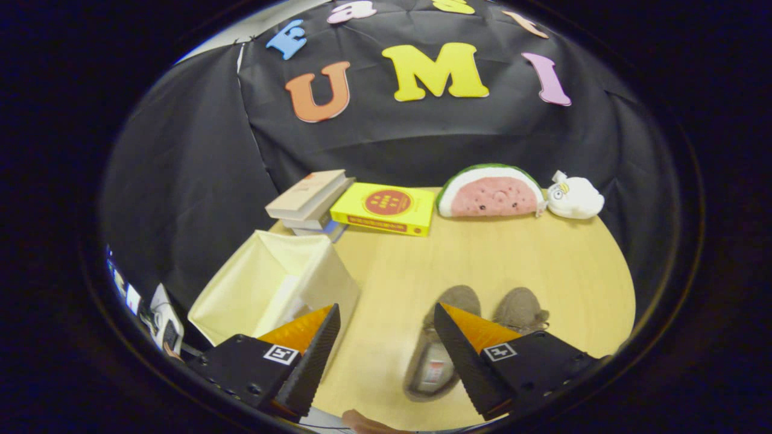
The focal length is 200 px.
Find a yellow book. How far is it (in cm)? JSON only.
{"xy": [389, 208], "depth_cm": 51.7}
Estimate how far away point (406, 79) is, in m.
0.539
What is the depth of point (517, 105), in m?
0.485
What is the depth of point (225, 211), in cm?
71.1
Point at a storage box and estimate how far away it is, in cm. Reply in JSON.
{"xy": [282, 278], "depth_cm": 37.0}
